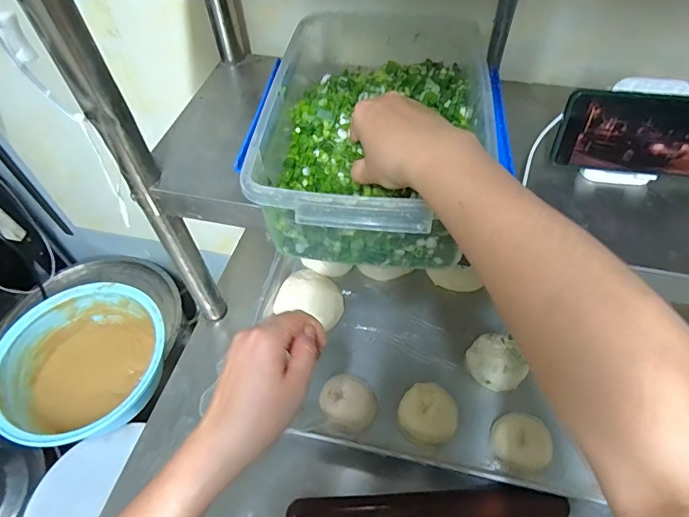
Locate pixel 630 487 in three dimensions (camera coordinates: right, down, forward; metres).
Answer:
(0.119, 0.096, 0.184)

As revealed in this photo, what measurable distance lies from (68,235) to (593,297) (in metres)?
1.366

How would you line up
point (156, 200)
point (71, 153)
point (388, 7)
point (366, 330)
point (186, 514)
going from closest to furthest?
point (186, 514)
point (156, 200)
point (388, 7)
point (366, 330)
point (71, 153)

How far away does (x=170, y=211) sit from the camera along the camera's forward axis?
0.502 m

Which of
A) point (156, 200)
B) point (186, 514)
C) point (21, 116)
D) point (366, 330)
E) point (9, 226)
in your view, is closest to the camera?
point (186, 514)

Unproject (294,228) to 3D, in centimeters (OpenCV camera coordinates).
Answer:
(-4.3, -2.5, 37.8)

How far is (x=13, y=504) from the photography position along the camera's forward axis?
99.2 cm

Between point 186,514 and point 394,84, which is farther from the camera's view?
point 394,84

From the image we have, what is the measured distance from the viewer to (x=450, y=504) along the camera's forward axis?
533mm

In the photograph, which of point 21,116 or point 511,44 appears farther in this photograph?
point 21,116

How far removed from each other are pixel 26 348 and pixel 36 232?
12.73 inches

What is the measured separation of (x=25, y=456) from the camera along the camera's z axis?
1.072 meters

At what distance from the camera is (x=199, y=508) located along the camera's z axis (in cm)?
29.9

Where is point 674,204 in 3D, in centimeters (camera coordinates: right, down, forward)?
(33.8, -5.5, 45.3)

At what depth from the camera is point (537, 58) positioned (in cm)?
57.0

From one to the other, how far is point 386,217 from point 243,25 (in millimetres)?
441

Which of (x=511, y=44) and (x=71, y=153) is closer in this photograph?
(x=511, y=44)

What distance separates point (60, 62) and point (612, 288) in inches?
16.92

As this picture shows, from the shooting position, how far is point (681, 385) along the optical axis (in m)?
0.174

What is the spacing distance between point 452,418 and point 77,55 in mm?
567

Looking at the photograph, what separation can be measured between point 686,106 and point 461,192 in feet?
1.016

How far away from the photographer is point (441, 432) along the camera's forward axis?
1.905 feet

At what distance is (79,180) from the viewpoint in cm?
107.3
